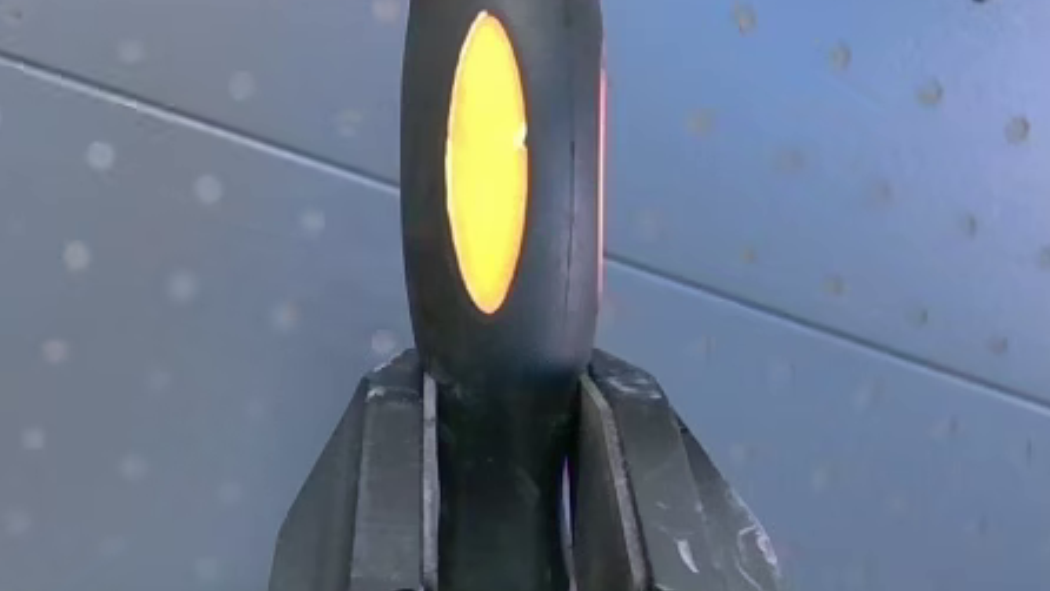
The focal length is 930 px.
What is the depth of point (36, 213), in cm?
20.5
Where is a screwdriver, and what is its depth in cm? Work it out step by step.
Pixel: (497, 236)
Opposite edges: (406, 266), (599, 266)
Span in the image = 599 - 406 = 193 px
Real span ≈ 2.3 cm
Distance = focal length * real span / span in the image = 930 * 2.3 / 193 = 11.1 cm
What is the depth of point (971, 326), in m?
0.231
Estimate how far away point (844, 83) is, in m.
0.209
